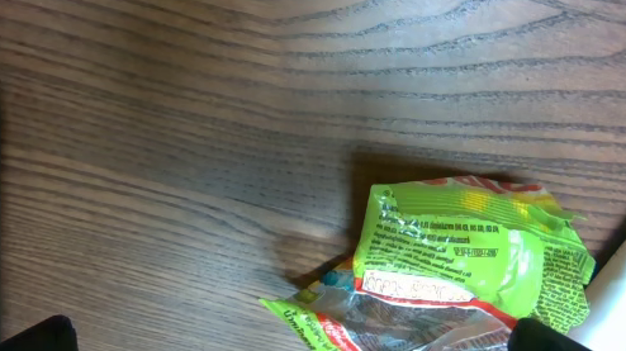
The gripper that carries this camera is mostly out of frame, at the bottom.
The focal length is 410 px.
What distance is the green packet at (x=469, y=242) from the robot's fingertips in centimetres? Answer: 9.9 cm
